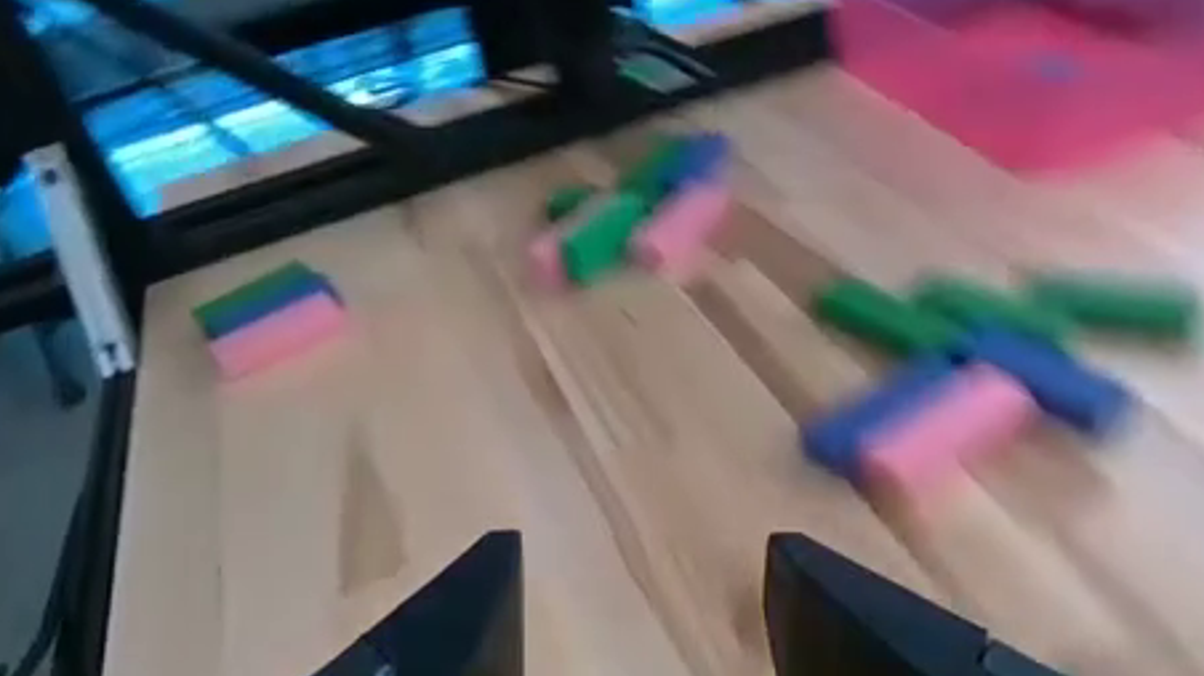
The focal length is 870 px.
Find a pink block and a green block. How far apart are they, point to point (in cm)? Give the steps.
Pink block: at (978, 413), depth ≈ 35.6 cm
Green block: at (861, 310), depth ≈ 42.1 cm
Difference in the image plane ≈ 5.8 cm
Depth difference = 42.1 - 35.6 = 6.5 cm
Distance = √(difference in the image plane² + depth difference²) = √(5.8² + 6.5²) = 8.7 cm
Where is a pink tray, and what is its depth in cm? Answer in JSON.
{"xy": [1109, 67], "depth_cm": 46.2}
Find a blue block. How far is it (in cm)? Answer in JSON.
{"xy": [843, 429], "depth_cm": 36.2}
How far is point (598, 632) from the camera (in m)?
0.328
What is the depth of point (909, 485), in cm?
34.4
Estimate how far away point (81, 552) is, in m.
0.411
